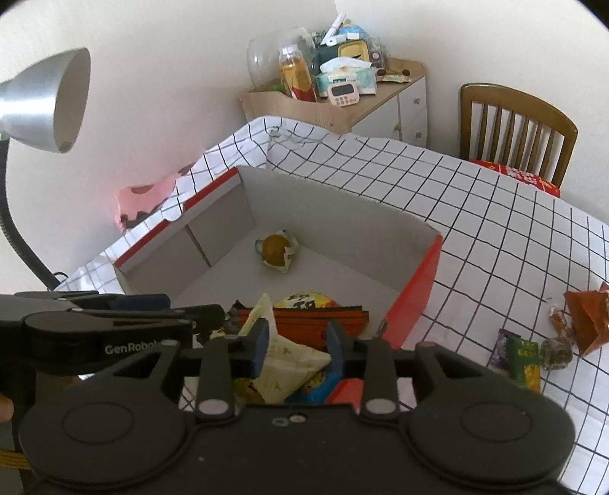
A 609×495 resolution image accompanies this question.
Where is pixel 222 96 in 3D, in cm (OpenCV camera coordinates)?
(-20.8, -44.4, 66.3)

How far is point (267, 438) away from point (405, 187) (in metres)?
0.439

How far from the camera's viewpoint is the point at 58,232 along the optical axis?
0.473 meters

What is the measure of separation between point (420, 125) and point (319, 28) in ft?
1.723

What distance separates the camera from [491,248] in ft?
1.014

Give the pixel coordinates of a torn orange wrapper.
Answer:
(588,318)

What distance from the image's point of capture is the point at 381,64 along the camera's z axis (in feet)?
2.637

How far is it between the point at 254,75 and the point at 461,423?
782 millimetres

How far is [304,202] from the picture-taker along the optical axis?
0.323 meters

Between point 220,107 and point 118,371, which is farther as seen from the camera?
point 220,107

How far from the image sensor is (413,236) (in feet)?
0.774

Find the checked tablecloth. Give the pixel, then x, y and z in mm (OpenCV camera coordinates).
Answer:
(476, 213), at (260, -67, 353)

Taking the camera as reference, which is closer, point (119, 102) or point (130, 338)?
point (130, 338)

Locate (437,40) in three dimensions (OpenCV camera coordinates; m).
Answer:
(0.490, -0.773, 0.689)

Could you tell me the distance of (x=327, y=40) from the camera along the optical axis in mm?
714

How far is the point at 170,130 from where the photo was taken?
0.601 metres

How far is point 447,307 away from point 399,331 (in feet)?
0.328

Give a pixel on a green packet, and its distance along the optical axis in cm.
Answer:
(523,362), 19.1 cm

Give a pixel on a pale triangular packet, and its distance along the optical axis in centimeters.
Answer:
(282, 366), 20.6 centimeters

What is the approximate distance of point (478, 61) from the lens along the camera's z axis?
0.646 m
